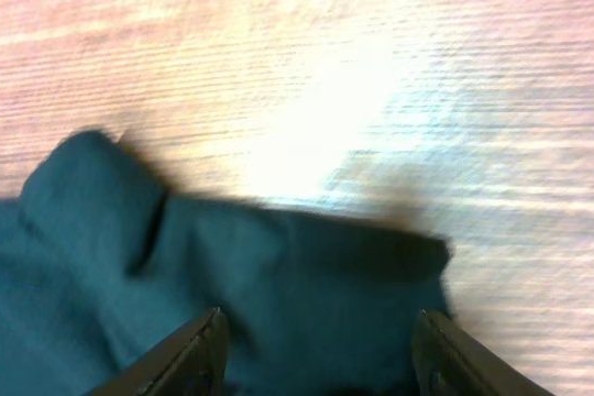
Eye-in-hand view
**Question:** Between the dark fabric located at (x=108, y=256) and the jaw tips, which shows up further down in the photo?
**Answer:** the jaw tips

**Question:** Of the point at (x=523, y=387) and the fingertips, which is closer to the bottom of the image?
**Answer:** the point at (x=523, y=387)

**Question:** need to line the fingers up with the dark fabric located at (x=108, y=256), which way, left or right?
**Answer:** left

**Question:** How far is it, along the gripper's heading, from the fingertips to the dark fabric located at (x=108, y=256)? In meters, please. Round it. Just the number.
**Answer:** 0.05

